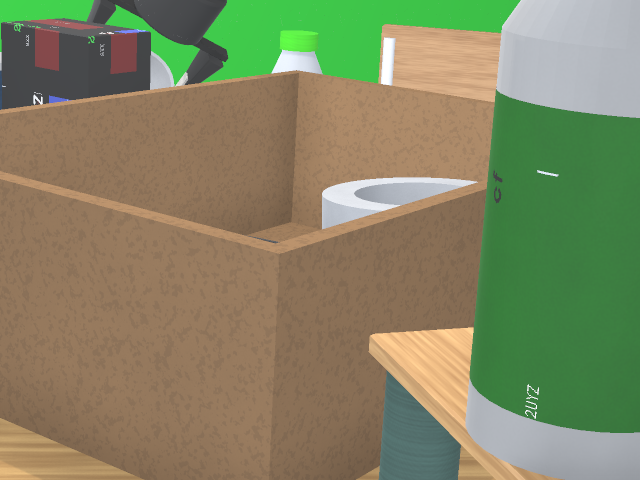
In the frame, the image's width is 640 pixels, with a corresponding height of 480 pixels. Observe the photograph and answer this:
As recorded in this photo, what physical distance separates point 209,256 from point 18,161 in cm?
28.1

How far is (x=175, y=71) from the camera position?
423.9 centimetres

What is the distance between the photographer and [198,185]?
89.1cm

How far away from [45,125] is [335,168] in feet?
0.854

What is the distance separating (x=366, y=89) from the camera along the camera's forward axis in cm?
92.4

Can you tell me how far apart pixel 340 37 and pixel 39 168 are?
12.635ft

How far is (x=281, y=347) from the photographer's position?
504 millimetres

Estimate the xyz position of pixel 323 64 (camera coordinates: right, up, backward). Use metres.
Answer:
(0.013, 0.630, -4.541)

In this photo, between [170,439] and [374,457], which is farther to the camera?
[374,457]

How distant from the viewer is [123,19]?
409.3cm

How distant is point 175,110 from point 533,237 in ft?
1.816

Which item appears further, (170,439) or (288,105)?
(288,105)

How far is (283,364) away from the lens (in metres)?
0.508

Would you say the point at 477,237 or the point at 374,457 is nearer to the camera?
the point at 374,457

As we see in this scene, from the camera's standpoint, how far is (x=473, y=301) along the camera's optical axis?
0.631 metres

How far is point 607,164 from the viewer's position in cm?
31.7

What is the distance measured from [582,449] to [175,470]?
0.832ft

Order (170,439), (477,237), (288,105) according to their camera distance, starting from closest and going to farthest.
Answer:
(170,439)
(477,237)
(288,105)

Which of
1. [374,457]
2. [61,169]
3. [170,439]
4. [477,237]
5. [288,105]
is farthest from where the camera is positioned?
[288,105]

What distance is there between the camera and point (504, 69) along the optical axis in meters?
0.336

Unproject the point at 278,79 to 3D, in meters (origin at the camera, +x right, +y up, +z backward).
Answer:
(-0.031, 0.119, -0.939)

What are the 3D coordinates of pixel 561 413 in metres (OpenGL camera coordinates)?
(0.064, -0.046, -0.336)

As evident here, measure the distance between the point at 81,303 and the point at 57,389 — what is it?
0.049 meters
